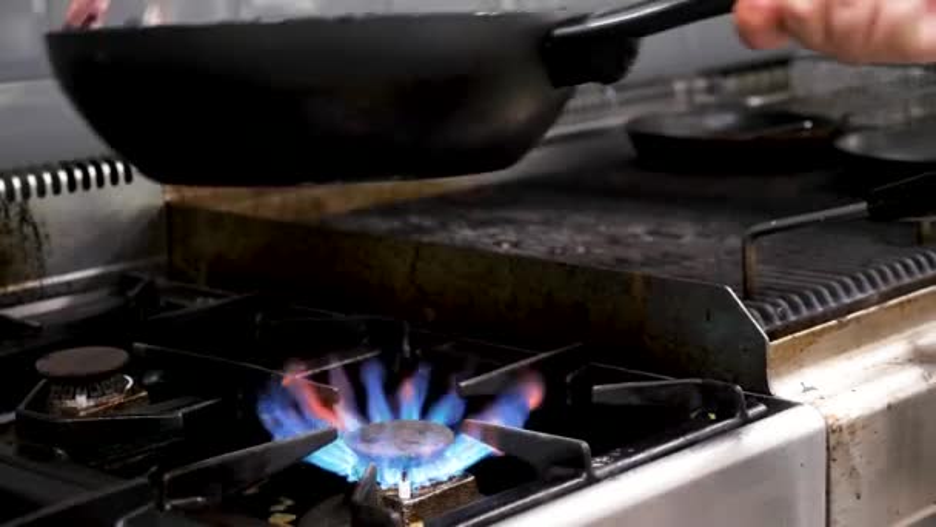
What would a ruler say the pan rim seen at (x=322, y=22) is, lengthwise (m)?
0.4 metres
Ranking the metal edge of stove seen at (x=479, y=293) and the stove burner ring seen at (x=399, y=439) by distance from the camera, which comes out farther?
the metal edge of stove
